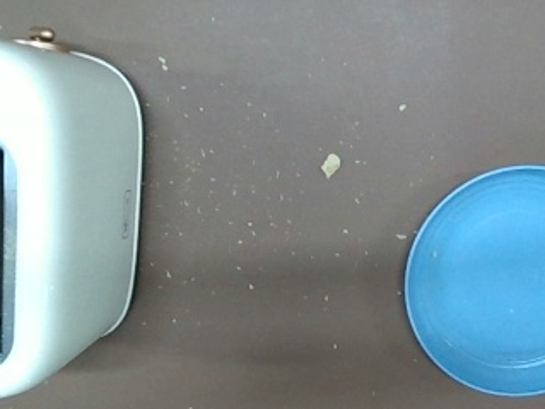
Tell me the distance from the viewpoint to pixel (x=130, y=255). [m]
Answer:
Looks like 0.558 m.
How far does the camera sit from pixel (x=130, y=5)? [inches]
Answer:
That's 22.0 in.
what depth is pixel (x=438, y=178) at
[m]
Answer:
Estimated at 0.545 m.
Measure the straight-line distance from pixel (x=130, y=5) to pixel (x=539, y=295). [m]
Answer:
About 0.411 m apart.
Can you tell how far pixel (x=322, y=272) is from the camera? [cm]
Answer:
Around 56.7 cm.
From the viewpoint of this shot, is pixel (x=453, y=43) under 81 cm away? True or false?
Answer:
true
